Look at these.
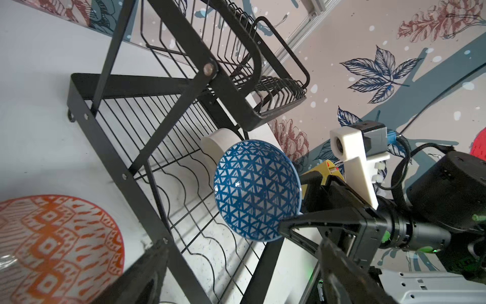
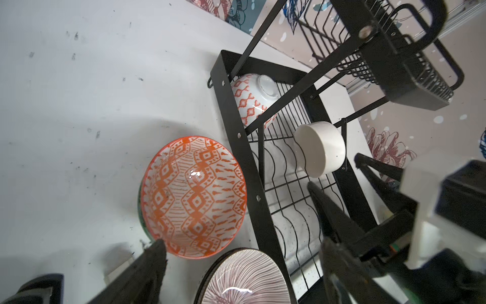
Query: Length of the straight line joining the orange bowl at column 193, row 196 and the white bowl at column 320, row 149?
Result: around 0.245m
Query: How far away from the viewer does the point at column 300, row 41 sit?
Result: around 0.599m
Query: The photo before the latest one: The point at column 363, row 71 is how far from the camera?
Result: around 0.616m
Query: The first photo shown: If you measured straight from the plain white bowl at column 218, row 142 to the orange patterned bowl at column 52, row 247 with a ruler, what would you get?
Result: around 0.229m
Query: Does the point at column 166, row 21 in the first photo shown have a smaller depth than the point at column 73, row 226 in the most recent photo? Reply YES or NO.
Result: YES
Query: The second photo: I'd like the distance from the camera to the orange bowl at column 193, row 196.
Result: around 0.220m
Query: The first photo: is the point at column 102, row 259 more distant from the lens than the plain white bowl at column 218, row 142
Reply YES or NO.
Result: NO
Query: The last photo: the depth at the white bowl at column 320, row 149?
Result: around 0.328m
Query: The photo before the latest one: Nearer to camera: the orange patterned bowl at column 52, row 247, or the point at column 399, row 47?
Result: the orange patterned bowl at column 52, row 247
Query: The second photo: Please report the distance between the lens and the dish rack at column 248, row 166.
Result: around 0.265m
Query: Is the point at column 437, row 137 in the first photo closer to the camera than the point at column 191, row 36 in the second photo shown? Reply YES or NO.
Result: NO
